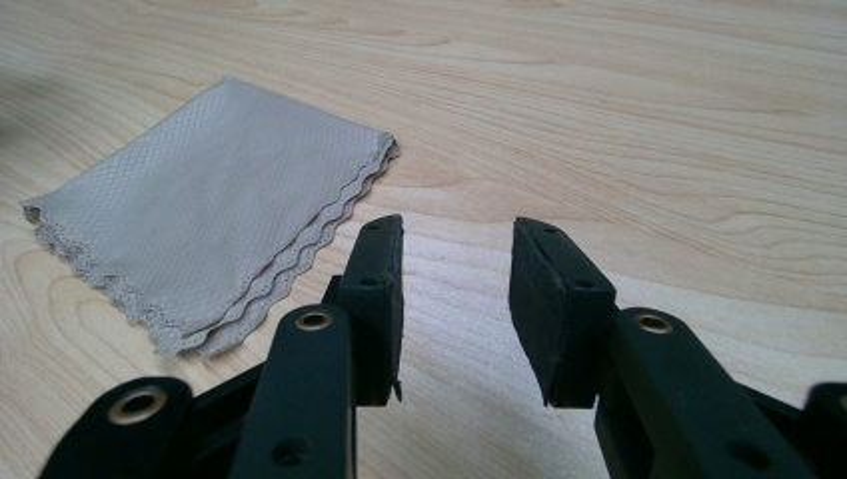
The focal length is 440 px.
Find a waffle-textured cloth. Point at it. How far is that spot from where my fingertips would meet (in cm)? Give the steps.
Where the fingertips would meet: pixel (457, 264), depth ≈ 11.2 cm
Waffle-textured cloth: pixel (192, 224), depth ≈ 19.1 cm
Ahead = object depth - fingertip depth = 19.1 - 11.2 = 7.9 cm
Right of the fingertips ≈ -11.0 cm
Down from the fingertips ≈ -1.3 cm
Total distance = √(ahead² + right² + down²) = √(7.9² + (-11.0)² + (-1.3)²) = 13.6 cm
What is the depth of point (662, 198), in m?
0.169
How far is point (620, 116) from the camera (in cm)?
20.1
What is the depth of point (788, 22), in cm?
23.1
